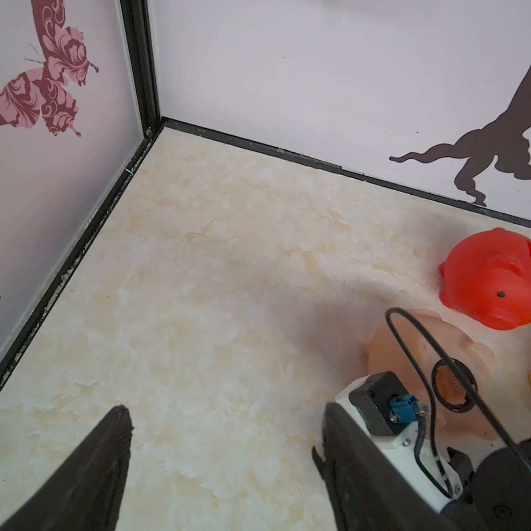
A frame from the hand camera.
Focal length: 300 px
The vertical direction in the picture that takes the peach-pink piggy bank at (459,417) to the red piggy bank at (504,286) is up.
On the horizontal axis of the image, the red piggy bank at (504,286) is positioned relative to the gripper on the right.
Compared with the jaws, the peach-pink piggy bank at (459,417) is further to the right in the image.
